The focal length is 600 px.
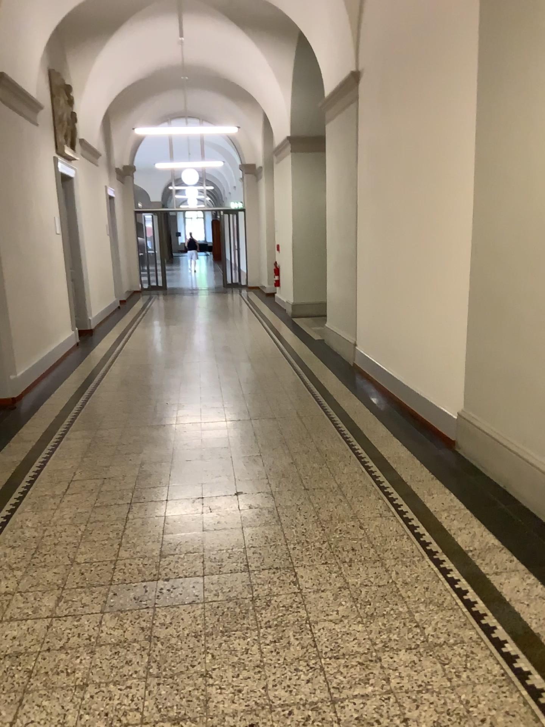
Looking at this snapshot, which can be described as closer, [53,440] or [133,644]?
[133,644]

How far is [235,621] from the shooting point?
2.33 metres

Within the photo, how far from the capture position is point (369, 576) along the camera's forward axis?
2.61m

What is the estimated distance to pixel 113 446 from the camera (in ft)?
14.1

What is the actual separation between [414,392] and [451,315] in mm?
960

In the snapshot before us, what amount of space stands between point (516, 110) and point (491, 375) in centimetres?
149

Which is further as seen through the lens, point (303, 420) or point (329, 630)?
point (303, 420)

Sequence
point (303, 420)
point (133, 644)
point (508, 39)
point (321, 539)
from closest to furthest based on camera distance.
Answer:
1. point (133, 644)
2. point (321, 539)
3. point (508, 39)
4. point (303, 420)

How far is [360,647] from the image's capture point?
2164 mm

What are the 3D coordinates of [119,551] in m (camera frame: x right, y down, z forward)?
(-0.73, 0.90, 2.87)

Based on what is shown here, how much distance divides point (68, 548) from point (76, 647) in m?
0.76

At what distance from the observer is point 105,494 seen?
350 centimetres

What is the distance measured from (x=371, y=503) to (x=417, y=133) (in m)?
2.84

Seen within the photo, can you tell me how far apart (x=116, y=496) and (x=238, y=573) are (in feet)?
3.62

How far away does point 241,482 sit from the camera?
11.9ft

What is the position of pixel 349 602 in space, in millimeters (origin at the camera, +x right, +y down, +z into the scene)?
(305, 971, 2432)

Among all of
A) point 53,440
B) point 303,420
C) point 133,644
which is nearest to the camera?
point 133,644

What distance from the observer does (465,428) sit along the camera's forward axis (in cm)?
395

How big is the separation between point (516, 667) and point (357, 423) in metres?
2.74

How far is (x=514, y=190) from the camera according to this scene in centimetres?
322

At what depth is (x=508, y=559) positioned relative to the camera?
2715 mm

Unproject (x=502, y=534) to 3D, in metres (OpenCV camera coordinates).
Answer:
(1.12, 0.84, 2.94)
